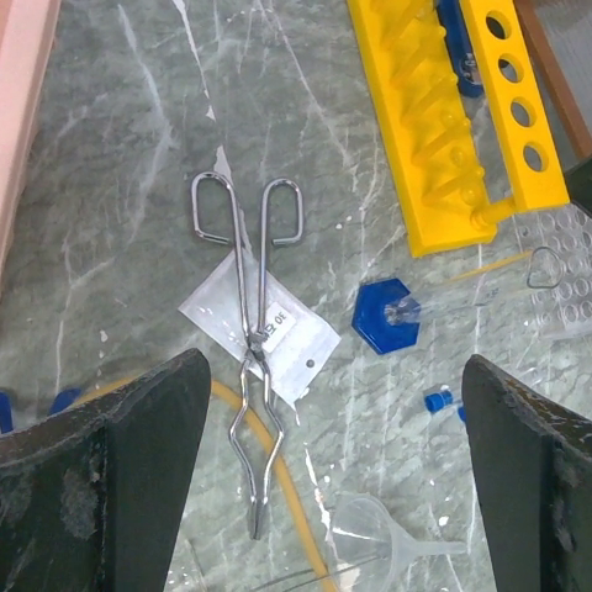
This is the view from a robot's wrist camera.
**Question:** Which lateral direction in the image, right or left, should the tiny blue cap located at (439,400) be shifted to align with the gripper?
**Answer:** left

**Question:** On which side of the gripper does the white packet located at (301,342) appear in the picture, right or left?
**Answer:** left

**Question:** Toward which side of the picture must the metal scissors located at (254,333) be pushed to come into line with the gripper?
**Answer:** right

